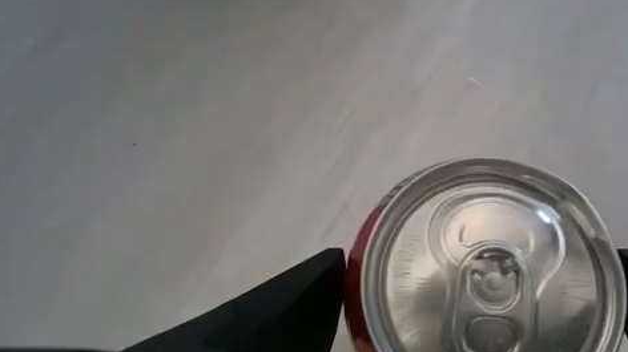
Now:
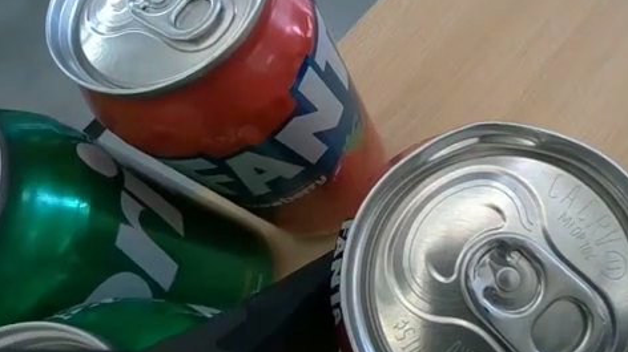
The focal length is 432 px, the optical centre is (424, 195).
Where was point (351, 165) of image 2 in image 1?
out of view
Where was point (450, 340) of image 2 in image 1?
moved
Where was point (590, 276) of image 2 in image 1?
moved
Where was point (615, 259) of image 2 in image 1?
moved
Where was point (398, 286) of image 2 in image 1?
moved
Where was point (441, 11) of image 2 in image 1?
out of view
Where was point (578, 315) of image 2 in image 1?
moved
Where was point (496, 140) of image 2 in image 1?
moved
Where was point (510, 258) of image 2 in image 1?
moved
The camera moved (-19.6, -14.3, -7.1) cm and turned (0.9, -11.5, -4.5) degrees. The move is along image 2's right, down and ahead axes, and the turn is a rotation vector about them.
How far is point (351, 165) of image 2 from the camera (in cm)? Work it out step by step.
In image 1: out of view, so can't triangulate
Depth by eye ≈ 15.9 cm
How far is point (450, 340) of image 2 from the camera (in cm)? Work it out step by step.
In image 1: it moved, so can't triangulate
Depth by eye ≈ 7.3 cm
